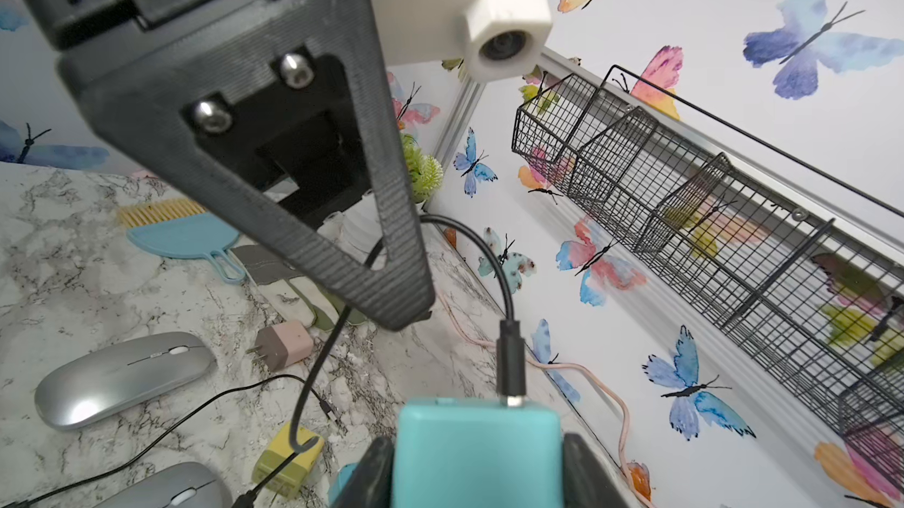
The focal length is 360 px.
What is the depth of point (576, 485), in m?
0.081
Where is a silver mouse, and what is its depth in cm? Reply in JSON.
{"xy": [127, 372], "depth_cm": 30.2}
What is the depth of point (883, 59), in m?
0.375
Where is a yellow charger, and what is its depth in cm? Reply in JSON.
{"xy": [286, 482], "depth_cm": 30.0}
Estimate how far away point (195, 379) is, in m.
0.339
